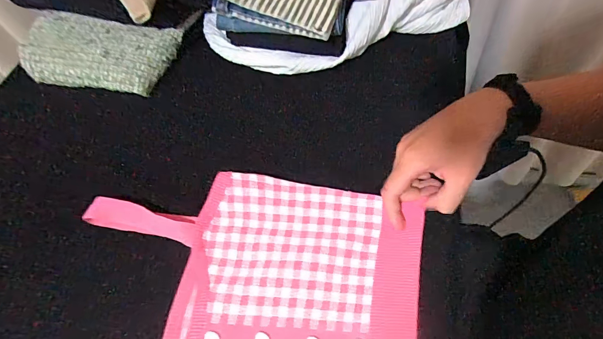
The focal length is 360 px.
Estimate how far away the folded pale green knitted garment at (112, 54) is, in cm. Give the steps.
Opposite edges: (20, 44), (172, 63)
True span ≈ 19.5 cm
Span in the image = √((172 - 20)² + (63 - 44)²) = 153 px
Depth = focal length × true span / span in the image = 360 × 19.5 / 153 = 45.9 cm
